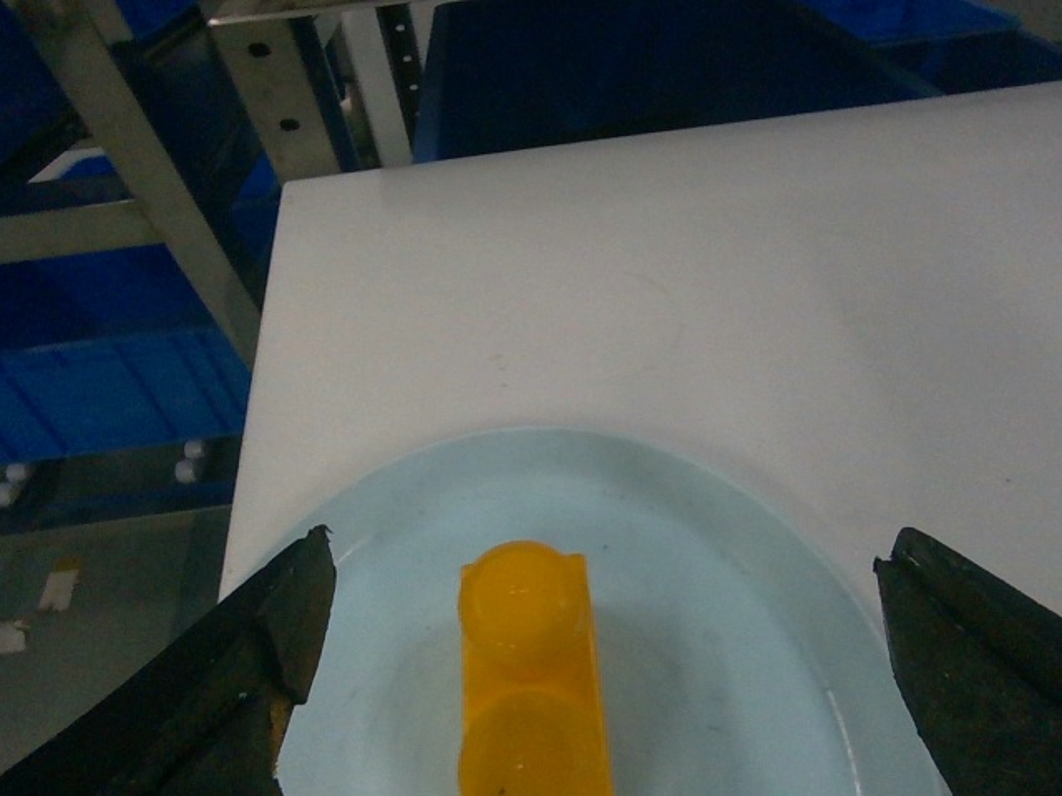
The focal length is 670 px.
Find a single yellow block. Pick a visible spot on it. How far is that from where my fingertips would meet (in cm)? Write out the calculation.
Where the fingertips would meet: pixel (601, 563), depth ≈ 10.0 cm
Single yellow block: pixel (528, 672), depth ≈ 13.5 cm
Ahead = object depth - fingertip depth = 13.5 - 10.0 = 3.5 cm
Right of the fingertips ≈ -1.2 cm
Down from the fingertips ≈ 3.0 cm
Total distance = √(ahead² + right² + down²) = √(3.5² + (-1.2)² + 3.0²) = 4.8 cm
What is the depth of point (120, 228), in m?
0.47
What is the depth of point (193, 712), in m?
0.07
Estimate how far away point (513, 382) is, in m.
0.25
